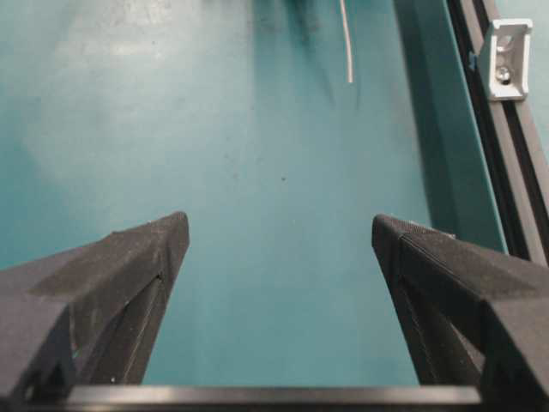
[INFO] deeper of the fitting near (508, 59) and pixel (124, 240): The fitting near (508, 59)
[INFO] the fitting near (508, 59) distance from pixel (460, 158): 5.5 cm
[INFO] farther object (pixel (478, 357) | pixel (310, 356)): Pixel (310, 356)
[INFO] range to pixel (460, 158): 29.3 cm
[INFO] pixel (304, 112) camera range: 31.3 cm
